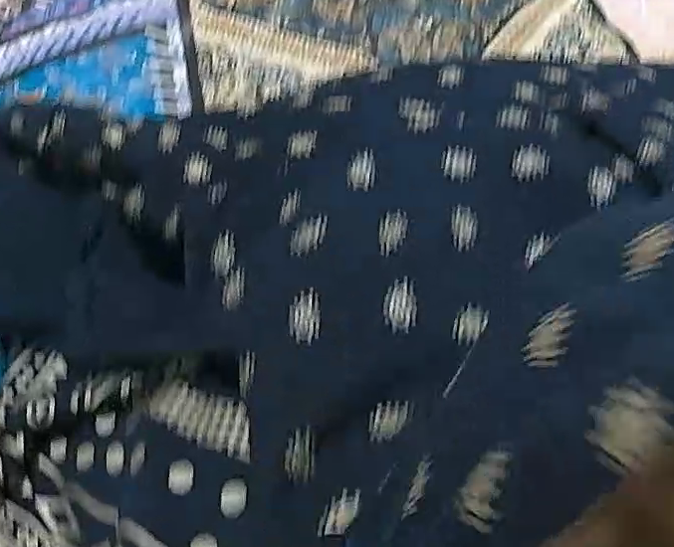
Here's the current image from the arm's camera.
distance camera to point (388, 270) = 19 cm
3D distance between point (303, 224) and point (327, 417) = 7 cm
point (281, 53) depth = 31 cm
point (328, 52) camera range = 31 cm
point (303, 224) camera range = 20 cm
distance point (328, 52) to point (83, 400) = 20 cm
